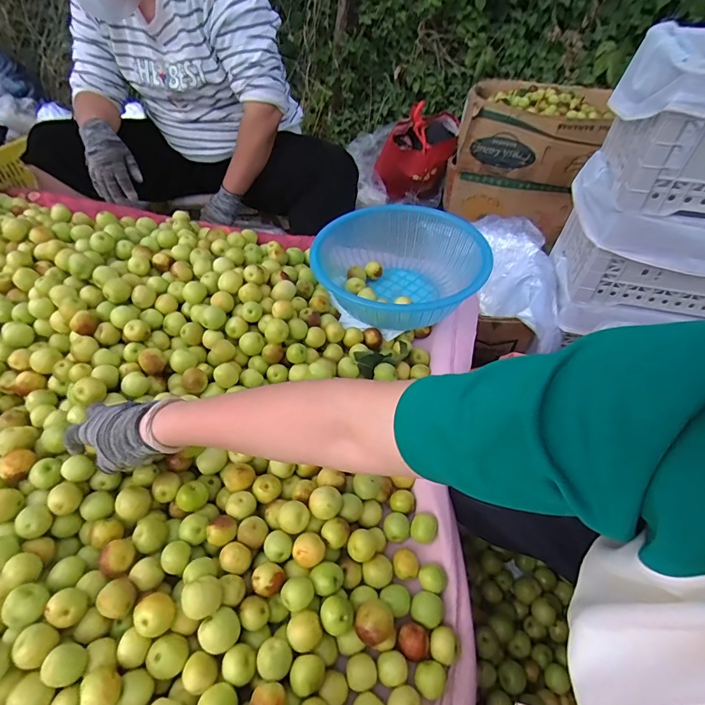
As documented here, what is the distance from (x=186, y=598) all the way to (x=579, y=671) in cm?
32.5

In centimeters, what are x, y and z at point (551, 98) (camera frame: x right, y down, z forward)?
(64.8, -82.6, 138.2)

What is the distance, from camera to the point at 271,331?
60.4 cm

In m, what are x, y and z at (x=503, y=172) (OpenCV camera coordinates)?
(0.526, -0.626, 1.479)

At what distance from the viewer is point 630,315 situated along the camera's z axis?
1013 mm

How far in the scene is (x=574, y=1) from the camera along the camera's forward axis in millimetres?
1774

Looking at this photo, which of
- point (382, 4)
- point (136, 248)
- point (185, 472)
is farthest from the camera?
point (382, 4)

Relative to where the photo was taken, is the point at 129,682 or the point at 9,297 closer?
the point at 129,682

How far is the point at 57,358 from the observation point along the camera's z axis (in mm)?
591

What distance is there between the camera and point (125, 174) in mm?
910

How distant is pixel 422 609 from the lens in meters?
0.450

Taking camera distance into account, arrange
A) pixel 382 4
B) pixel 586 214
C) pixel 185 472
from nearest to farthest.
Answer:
pixel 185 472
pixel 586 214
pixel 382 4

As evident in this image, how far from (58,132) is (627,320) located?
4.621 ft

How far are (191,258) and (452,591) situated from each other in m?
0.598

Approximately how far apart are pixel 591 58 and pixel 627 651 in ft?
7.602

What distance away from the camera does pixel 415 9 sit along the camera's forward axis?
174.3cm

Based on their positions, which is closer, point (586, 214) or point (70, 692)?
point (70, 692)

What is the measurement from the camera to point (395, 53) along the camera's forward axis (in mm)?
1915

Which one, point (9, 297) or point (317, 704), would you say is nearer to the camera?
point (317, 704)

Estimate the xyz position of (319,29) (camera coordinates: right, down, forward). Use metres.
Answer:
(-0.144, -1.409, 1.853)

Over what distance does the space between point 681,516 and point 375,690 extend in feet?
1.190

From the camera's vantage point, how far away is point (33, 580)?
1.334 ft

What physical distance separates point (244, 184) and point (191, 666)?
990mm
